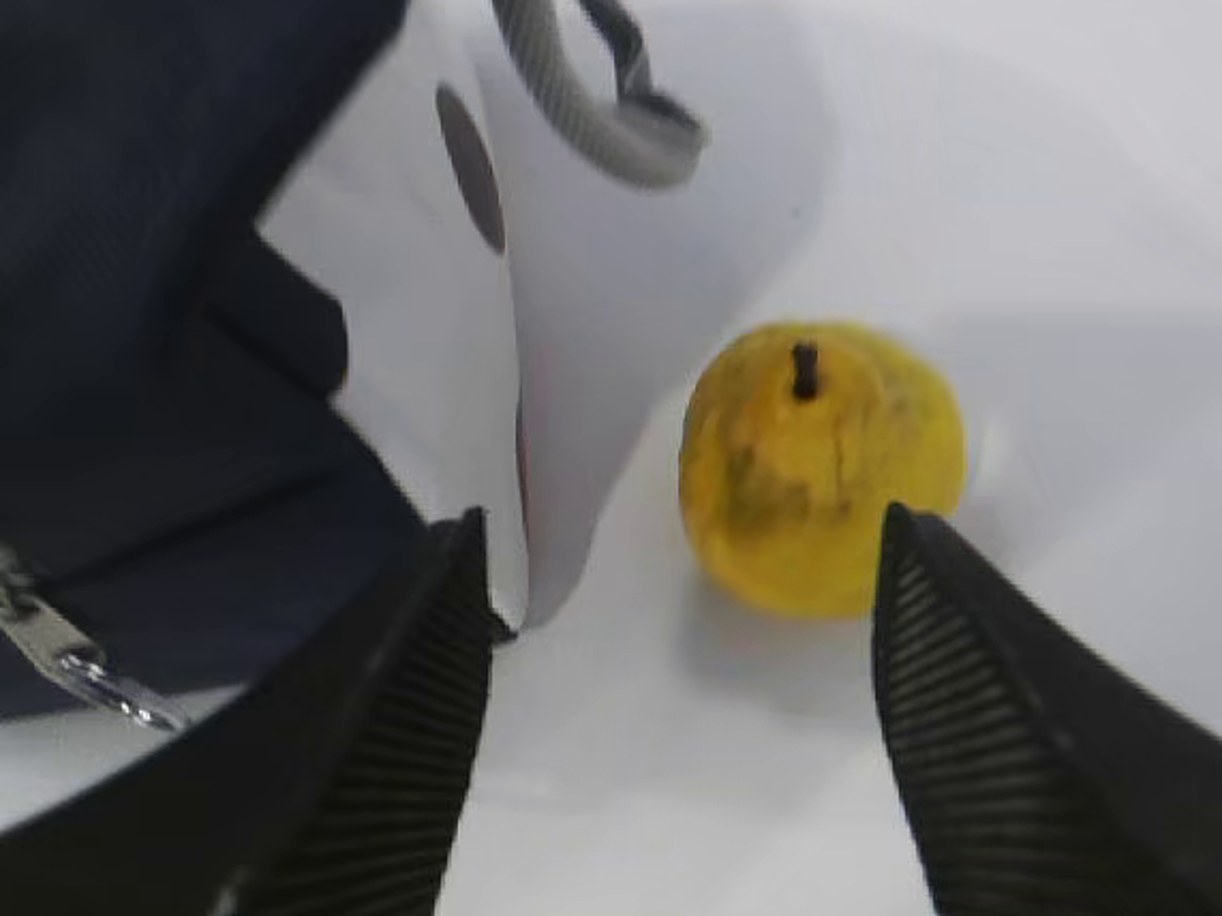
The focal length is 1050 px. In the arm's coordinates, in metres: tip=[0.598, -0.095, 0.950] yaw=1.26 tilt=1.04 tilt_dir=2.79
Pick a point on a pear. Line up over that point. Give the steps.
Pear: at (818, 463)
Going straight down, the gripper lands at: (625, 837)
Error right in the picture ~ 0.035 m
Error up in the picture ~ 0.055 m
Picture right, in the arm's axes = (cos(yaw), sin(yaw)) = (cos(1.26), sin(1.26)) = (0.306, 0.952)
Picture up, in the arm's axes = (-sin(yaw), cos(yaw)) = (-0.952, 0.306)
Move = error right * picture right + error up * picture up = 0.035 * (0.306, 0.952) + 0.055 * (-0.952, 0.306) = (-0.042, 0.050) m
New position = tip + move = (0.598, -0.095) + (-0.042, 0.050) = (0.556, -0.045) m
Length of the move = sqrt((-0.042)**2 + 0.050**2) = 0.065 m
Lined up already (within 0.02 m)? 0.065 >= 0.02, so no
